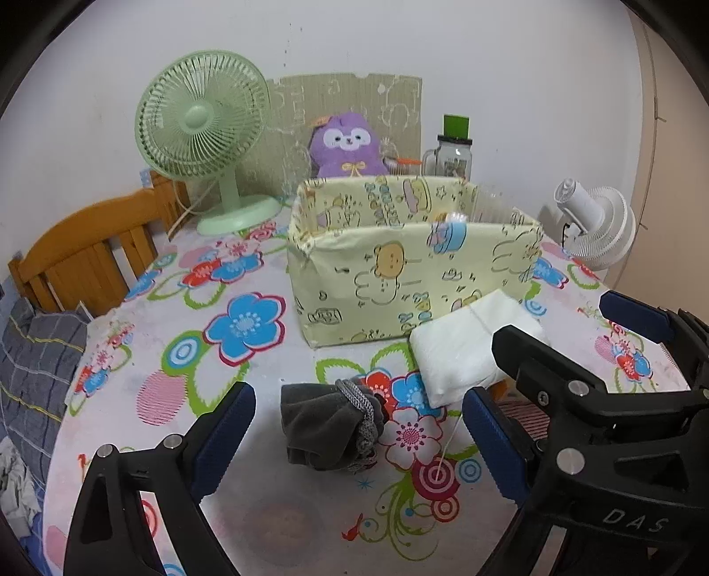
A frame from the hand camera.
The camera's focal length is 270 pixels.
The grey drawstring pouch seen at column 328, row 425 and the point at column 157, row 131: which of them is farther from the lens?
point at column 157, row 131

The point at column 415, row 180 and the point at column 524, row 325: which of them is farther from the lens?
point at column 415, row 180

The point at column 488, row 117 and the point at column 575, row 263: which of them is farther from the lens?
point at column 488, row 117

The point at column 143, row 399 and the point at column 223, row 262: which of them is farther from the lens?
point at column 223, row 262

